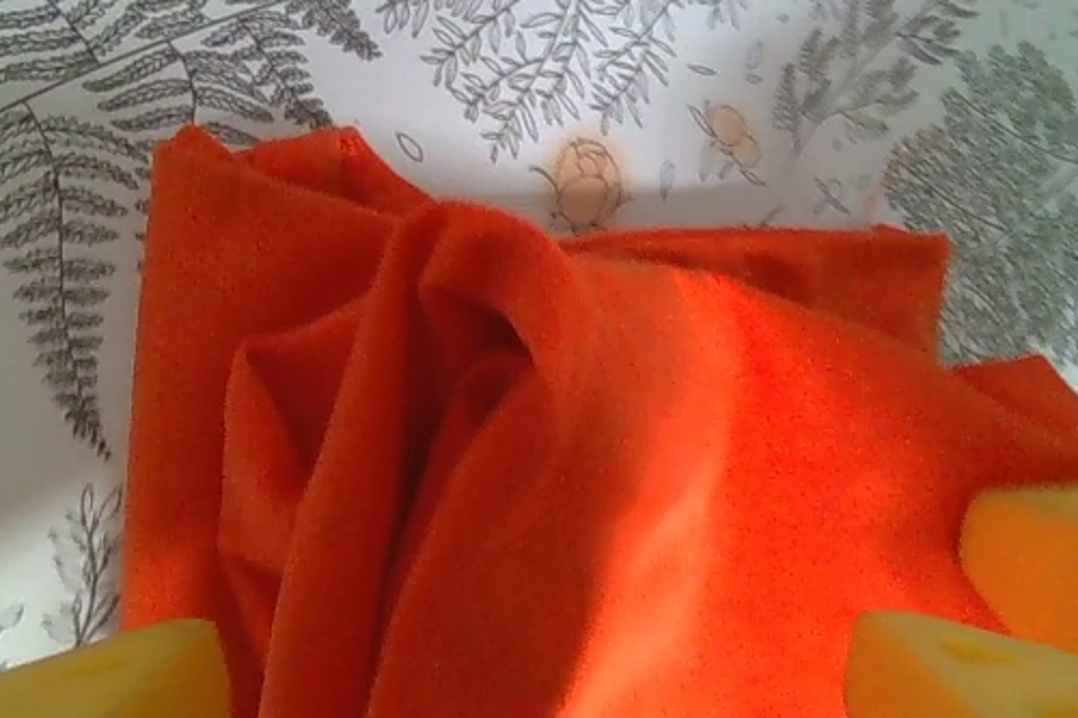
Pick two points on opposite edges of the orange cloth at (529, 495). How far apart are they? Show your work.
Actual size: about 14.8 cm
Opposite edges: (128, 495), (973, 495)
Size in the image = 973 - 128 = 845 px
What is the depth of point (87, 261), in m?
0.13
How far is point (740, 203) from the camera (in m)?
0.20
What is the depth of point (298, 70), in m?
0.15
